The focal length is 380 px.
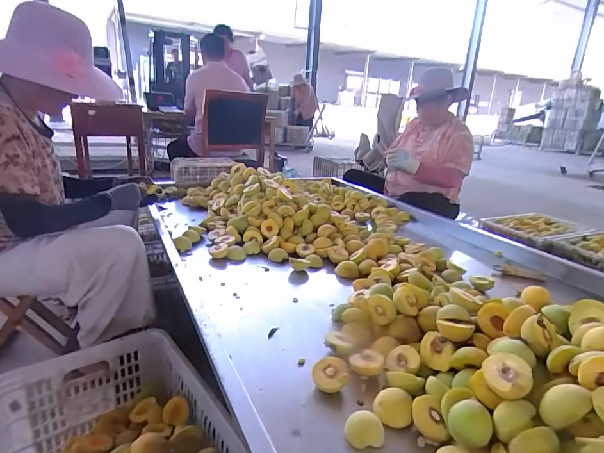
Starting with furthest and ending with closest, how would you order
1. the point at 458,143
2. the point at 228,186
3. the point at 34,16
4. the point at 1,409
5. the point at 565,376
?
the point at 458,143 > the point at 228,186 > the point at 34,16 > the point at 1,409 > the point at 565,376

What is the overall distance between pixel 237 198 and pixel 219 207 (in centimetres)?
7.8

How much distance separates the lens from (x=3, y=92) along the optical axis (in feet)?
2.908

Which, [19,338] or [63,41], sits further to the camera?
[19,338]

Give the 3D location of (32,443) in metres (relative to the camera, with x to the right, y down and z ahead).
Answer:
(-0.598, 0.481, 0.840)

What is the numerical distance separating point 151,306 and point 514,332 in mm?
896

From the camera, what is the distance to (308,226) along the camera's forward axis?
4.321 ft

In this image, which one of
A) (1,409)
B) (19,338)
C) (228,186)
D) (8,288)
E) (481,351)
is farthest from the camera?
(228,186)

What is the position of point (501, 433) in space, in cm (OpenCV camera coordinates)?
(26.0, 26.9, 50.3)

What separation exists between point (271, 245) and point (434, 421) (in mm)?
730

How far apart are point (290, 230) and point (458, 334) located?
72.6 centimetres

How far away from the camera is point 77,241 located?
1008 millimetres

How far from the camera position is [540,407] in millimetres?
497

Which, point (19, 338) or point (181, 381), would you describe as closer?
point (181, 381)

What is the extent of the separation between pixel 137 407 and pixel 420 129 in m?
1.935

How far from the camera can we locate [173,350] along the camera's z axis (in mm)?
907

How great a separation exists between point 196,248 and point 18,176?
49.0cm

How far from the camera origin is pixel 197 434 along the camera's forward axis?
753 mm

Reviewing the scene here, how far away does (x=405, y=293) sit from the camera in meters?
0.786

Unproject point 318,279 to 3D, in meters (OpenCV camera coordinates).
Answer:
(0.047, 0.152, 1.089)

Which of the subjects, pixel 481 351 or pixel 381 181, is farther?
pixel 381 181

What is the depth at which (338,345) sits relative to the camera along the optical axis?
712mm

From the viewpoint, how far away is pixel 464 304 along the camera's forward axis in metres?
0.737
